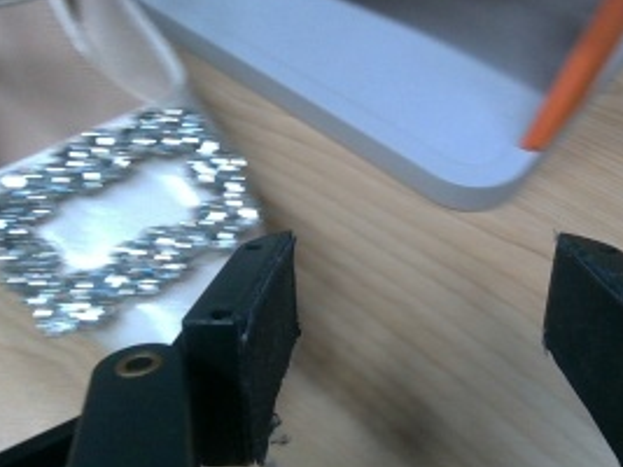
Give your best guess for how wide the rhinestone buckle at (73, 300) is. Use centimetres. Answer in JSON.
Answer:
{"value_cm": 6.2}
From the camera, how far is the rhinestone buckle at (73, 300), in centimetres? Answer in JSON.
Answer:
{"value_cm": 11.9}
Estimate how far the shoe at (73, 150) lies from the rhinestone buckle at (73, 300) in the physical scene. Use centimetres. Answer in JSON.
Answer:
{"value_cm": 3.7}
